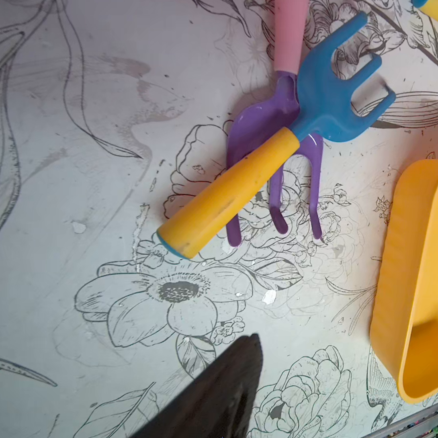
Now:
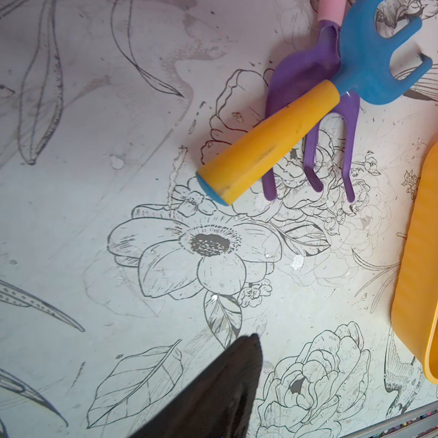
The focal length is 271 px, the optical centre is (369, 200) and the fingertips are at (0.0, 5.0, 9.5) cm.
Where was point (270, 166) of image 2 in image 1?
[233, 214]
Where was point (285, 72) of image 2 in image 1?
[244, 122]
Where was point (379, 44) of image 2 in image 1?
[338, 86]
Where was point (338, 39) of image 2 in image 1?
[296, 87]
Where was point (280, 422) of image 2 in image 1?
out of view
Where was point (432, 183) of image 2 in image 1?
[401, 209]
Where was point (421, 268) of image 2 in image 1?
[394, 292]
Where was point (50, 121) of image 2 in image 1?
[8, 198]
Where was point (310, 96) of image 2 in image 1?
[268, 145]
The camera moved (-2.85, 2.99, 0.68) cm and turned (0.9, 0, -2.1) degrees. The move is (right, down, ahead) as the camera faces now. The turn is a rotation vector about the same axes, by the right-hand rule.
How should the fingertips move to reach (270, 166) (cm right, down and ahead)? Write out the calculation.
Same point in image 1: (233, 214)
Lens distortion: small
Corrected for the turn = (233, 214) rotated by (-0.9, 0, 2.1) degrees = (232, 213)
Shift in y = 213 - 166 = 47 px
Pixels from centre = 213 - 200 = 13 px
Depth = (focal length * move down - pixels from centre * move ahead) / shift = (271 * 2.99 - 13 * 0.68) / 47 = (810.29 - 8.84) / 47 = 801.45 / 47 = 17.1 cm
Right of the camera = (x - centre x) * depth / focal length = (270 - 369) * 17.1 / 271 = -6.2 cm
Down from the camera = (y - centre y) * depth / focal length = (166 - 200) * 17.1 / 271 = -2.1 cm
Offset = (right, down, depth) - fingertips = (-6.2, -2.1, 17.1) - (0.0, 5.0, 9.5) = (-6.2, -7.1, 7.6) cm
Between the fingers? no
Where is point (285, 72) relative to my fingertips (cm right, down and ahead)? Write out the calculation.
Same point in image 1: (244, 122)
Lens distortion: small
Corrected for the turn = (244, 122) rotated by (-0.9, 0, 2.1) degrees = (247, 122)
Shift in y = 122 - 72 = 50 px
Pixels from centre = 122 - 200 = -78 px
Depth = (focal length * move down - pixels from centre * move ahead) / shift = (271 * 2.99 - (-78) * 0.68) / 50 = (810.29 - (-53.04)) / 50 = 863.33 / 50 = 17.3 cm
Right of the camera ≈ -5.3 cm
Down from the camera ≈ -7.7 cm
Offset = (right, down, depth) - fingertips = (-5.3, -7.7, 17.3) - (0.0, 5.0, 9.5) = (-5.3, -12.7, 7.8) cm
Between the fingers? no
